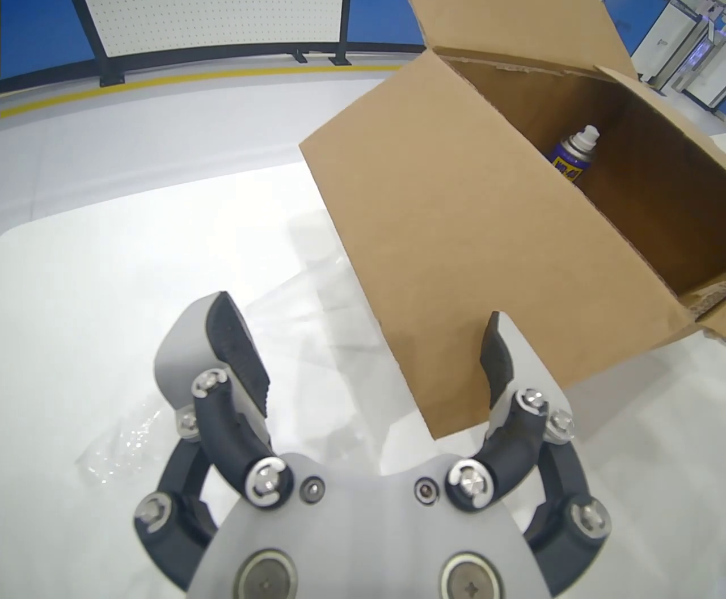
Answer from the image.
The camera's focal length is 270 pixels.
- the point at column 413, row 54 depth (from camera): 219.9 centimeters
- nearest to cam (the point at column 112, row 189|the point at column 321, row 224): the point at column 321, row 224
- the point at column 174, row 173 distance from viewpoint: 115.6 centimeters
